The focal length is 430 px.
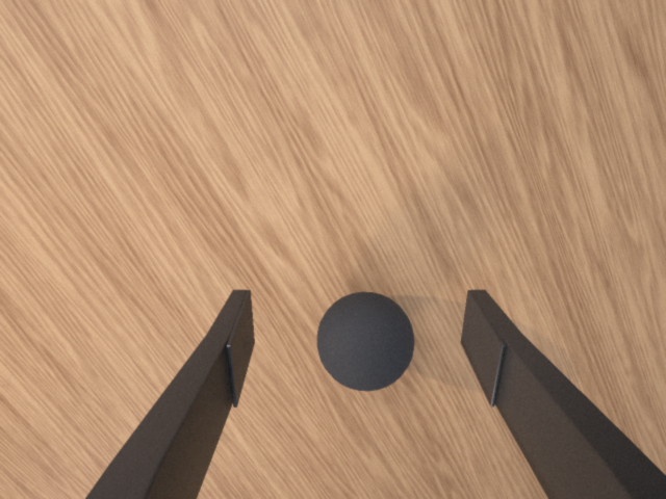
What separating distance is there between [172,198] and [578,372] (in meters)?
0.333

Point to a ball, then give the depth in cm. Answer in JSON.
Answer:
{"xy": [365, 341], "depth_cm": 26.5}

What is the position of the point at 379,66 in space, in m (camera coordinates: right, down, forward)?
(0.028, -0.112, 0.266)

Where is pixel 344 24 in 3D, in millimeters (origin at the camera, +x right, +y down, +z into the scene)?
(7, -134, 258)

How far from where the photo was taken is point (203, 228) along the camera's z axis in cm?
30.9

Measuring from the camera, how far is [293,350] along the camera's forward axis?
0.343 metres

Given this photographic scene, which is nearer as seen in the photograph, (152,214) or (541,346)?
(152,214)

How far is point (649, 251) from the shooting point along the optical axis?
0.989ft

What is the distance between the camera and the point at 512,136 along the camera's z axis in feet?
0.911

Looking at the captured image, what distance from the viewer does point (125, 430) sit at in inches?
14.95

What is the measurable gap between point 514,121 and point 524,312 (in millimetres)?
140

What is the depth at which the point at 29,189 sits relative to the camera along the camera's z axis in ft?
0.996

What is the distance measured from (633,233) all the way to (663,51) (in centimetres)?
11.4

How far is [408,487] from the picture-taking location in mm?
390

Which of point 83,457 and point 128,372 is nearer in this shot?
point 128,372

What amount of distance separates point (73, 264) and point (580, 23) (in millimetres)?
373

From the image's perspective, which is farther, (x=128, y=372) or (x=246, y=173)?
(x=128, y=372)

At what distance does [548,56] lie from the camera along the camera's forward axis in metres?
0.260
